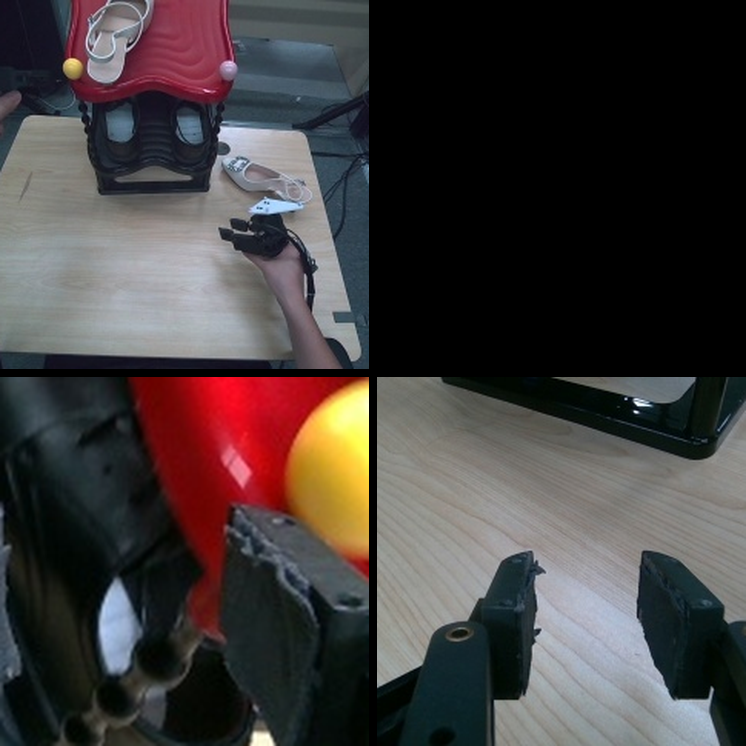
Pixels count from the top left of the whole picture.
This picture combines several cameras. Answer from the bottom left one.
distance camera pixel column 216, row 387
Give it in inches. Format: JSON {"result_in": 5.6}
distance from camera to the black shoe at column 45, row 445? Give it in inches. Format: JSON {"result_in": 9.9}
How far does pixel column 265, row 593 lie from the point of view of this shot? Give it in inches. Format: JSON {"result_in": 3.7}
